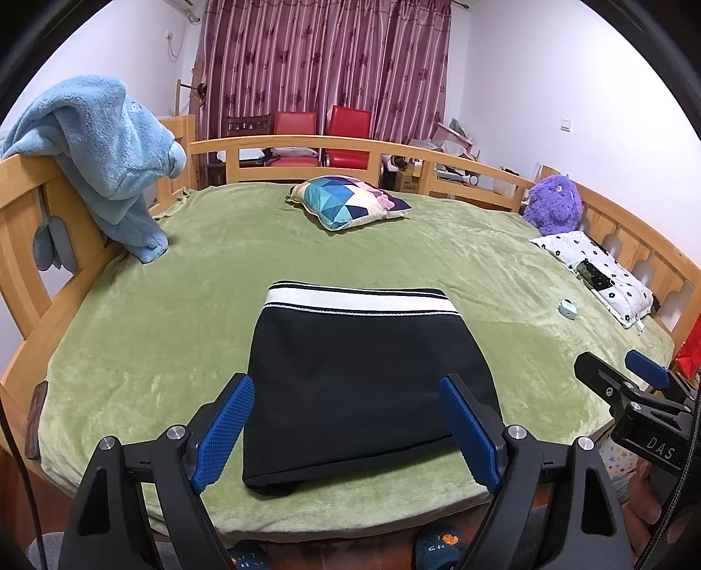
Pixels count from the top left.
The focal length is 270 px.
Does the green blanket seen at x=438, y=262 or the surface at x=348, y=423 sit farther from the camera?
green blanket seen at x=438, y=262
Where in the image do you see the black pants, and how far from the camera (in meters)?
x=367, y=386, 0.315 m
